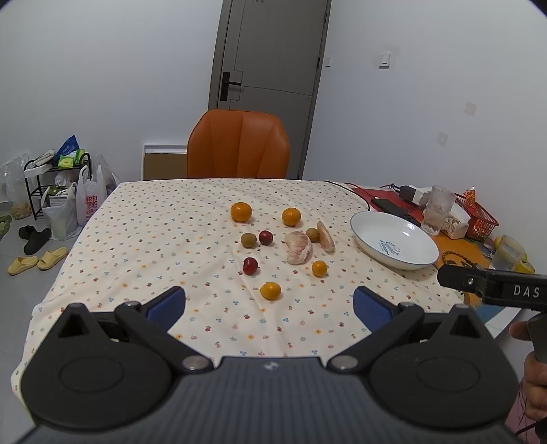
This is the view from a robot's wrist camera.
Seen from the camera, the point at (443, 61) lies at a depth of 0.760 meters.
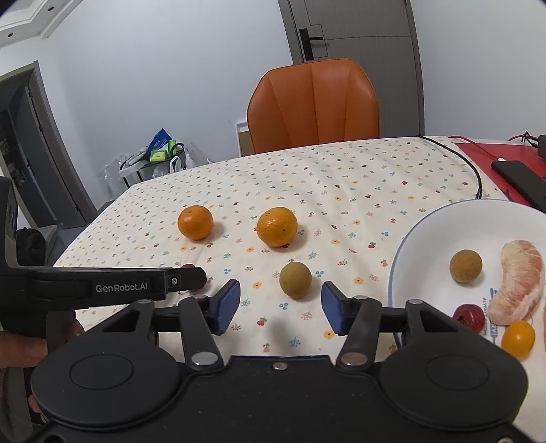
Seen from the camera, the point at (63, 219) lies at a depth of 2.409 meters.
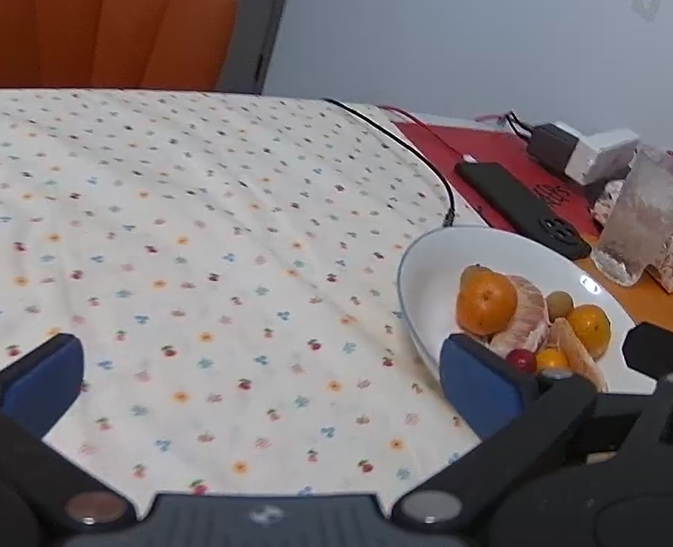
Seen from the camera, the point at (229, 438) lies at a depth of 0.284 meters.
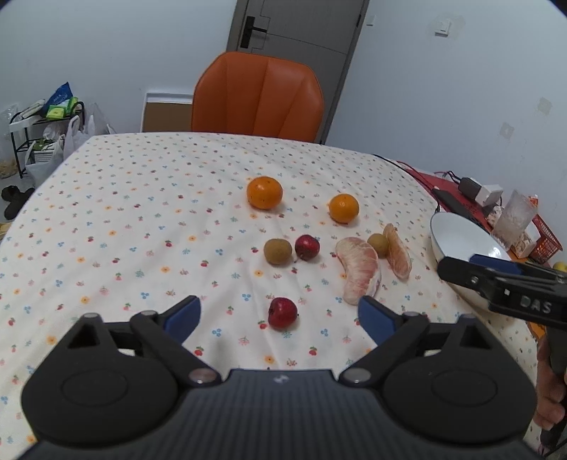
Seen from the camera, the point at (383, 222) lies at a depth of 0.376 meters.
